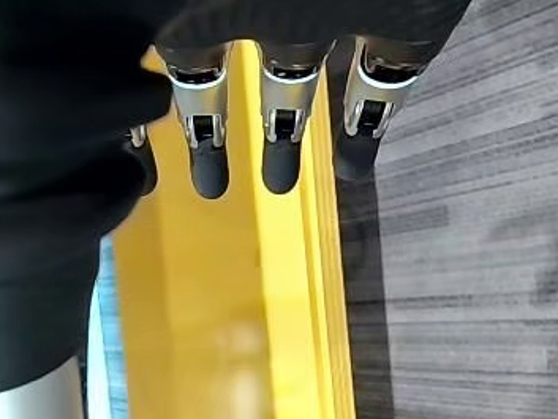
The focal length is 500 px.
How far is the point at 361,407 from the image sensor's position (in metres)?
0.76

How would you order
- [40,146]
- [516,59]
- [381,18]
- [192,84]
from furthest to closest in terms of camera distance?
1. [516,59]
2. [192,84]
3. [381,18]
4. [40,146]

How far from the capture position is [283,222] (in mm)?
612

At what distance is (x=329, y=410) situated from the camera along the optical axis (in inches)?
22.25

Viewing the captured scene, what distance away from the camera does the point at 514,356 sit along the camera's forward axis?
62.0 centimetres

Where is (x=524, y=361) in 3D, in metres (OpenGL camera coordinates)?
(0.301, -0.188, -0.613)

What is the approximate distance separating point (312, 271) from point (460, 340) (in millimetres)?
244

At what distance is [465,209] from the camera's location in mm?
667

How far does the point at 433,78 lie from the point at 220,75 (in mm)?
611

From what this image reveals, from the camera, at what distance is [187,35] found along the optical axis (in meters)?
0.09

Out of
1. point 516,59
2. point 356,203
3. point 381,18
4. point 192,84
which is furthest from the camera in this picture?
point 356,203

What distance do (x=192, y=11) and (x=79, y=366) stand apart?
0.05 meters

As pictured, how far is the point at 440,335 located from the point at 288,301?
0.23 metres

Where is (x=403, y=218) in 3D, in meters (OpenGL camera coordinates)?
(0.178, -0.015, -0.725)

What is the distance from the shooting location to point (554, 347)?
59.4cm

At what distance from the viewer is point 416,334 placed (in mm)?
705

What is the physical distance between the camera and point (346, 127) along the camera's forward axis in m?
0.16

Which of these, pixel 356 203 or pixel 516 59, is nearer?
pixel 516 59

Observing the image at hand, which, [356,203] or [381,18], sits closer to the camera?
[381,18]

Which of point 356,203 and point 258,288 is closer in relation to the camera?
point 258,288

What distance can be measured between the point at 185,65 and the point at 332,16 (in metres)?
0.06

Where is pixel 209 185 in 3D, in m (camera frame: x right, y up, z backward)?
(-0.026, 0.009, -0.188)

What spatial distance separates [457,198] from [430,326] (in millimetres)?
179
